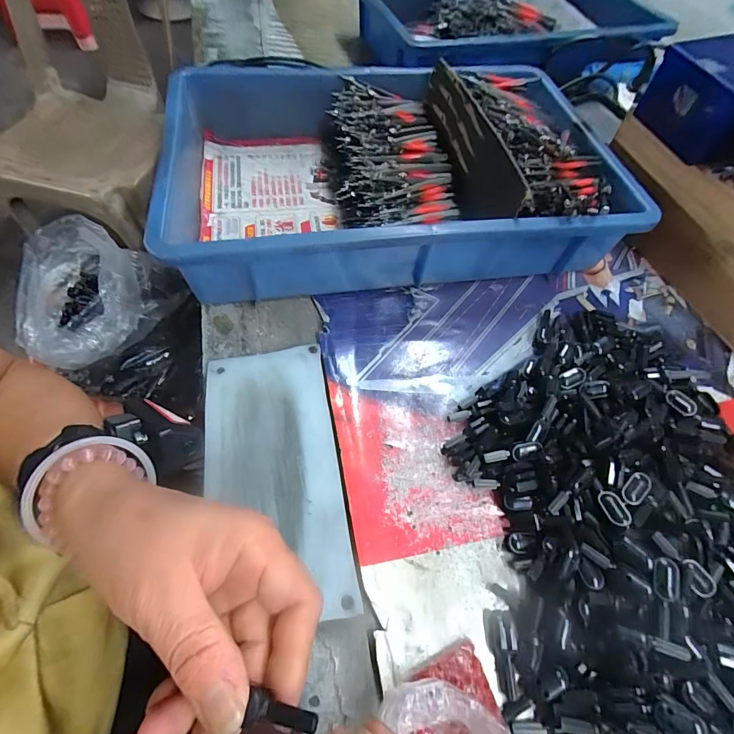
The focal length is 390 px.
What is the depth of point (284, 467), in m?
0.28
